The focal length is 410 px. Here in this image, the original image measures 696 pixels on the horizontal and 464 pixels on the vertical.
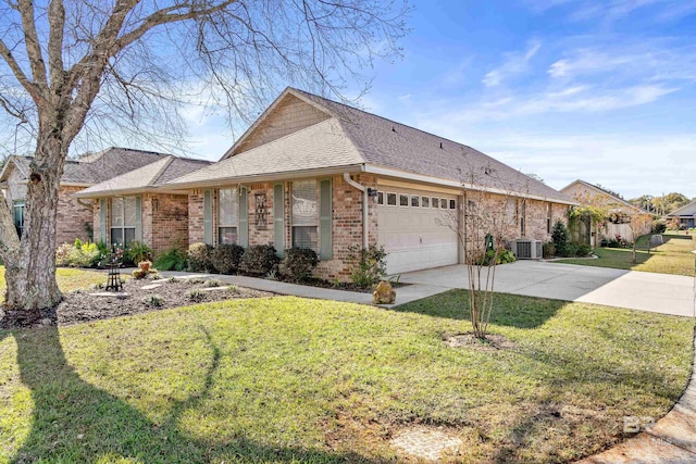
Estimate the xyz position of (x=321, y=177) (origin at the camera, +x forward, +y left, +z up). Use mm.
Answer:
(10234, 669, 1366)

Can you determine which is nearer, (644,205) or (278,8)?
(278,8)

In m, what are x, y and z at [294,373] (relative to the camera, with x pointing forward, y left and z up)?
(4.21, 0.56, -1.46)

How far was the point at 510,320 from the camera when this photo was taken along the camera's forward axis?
6406mm

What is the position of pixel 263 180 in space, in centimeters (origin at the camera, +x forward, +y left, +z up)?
(1112, 230, 140)

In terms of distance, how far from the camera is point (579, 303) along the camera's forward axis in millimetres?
7598

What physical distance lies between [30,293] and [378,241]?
729 centimetres

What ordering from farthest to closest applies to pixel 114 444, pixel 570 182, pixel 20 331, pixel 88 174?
pixel 570 182 → pixel 88 174 → pixel 20 331 → pixel 114 444

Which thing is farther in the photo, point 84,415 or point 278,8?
point 278,8

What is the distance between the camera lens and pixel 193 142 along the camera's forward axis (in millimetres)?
7781

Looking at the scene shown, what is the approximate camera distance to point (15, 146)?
7383 millimetres

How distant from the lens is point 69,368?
14.5 ft

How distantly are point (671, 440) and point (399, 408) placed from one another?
6.54 feet

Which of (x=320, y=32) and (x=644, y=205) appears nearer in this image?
(x=320, y=32)

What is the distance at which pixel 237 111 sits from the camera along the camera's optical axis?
7570 mm

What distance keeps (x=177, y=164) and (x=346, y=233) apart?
10623 millimetres

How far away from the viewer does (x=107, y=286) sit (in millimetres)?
9242

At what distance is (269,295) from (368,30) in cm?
542

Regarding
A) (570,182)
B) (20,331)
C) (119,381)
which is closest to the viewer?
(119,381)

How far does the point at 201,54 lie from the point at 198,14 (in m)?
0.65

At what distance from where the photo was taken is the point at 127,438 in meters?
3.03

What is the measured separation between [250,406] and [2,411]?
2098 millimetres

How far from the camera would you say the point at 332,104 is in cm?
879
